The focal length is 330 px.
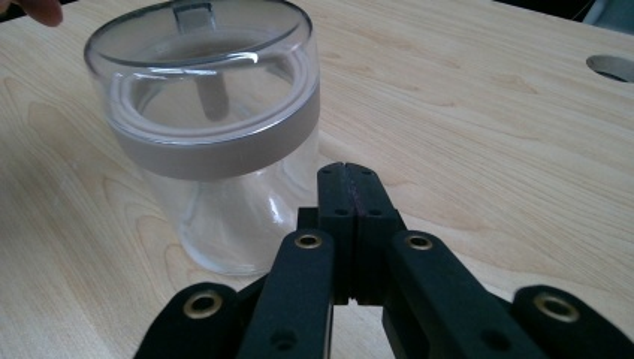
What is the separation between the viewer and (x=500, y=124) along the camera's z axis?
0.244 m

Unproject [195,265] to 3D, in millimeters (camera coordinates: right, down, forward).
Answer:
(-64, 45, 171)

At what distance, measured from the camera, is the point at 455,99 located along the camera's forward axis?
10.45 inches

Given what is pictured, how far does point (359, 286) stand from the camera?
80 mm

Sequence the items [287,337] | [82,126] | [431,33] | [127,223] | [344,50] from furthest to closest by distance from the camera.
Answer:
[431,33] > [344,50] > [82,126] > [127,223] > [287,337]

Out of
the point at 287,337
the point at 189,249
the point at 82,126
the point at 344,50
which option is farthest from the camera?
the point at 344,50

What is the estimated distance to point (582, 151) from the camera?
0.225 m

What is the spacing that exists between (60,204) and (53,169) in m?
0.035

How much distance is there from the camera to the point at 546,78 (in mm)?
285

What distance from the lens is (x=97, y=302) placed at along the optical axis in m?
0.157

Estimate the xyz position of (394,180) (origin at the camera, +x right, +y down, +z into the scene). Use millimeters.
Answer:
(50, 1, 209)

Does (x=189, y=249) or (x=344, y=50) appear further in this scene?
(x=344, y=50)

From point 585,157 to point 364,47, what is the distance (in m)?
0.207

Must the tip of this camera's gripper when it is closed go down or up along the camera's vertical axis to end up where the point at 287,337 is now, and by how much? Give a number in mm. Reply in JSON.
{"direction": "down", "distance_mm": 18}

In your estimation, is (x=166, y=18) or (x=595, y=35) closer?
(x=166, y=18)

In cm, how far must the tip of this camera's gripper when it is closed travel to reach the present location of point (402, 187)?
10.3

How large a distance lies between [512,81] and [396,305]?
284 mm

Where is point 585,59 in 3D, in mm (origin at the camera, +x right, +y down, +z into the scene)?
(255, -114, 306)

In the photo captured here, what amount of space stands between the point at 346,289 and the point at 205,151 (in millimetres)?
58

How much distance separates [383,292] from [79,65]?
0.359 metres

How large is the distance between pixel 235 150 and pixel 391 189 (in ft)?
0.413

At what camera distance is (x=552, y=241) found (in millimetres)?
179

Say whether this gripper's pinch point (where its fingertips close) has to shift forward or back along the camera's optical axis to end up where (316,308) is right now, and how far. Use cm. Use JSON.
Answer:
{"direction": "back", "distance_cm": 5.9}

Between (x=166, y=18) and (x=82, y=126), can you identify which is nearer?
(x=166, y=18)

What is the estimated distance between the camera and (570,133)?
237 millimetres

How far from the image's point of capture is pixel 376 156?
0.732 feet

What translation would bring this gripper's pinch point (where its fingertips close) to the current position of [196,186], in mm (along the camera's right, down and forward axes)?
(-51, -4, 2)
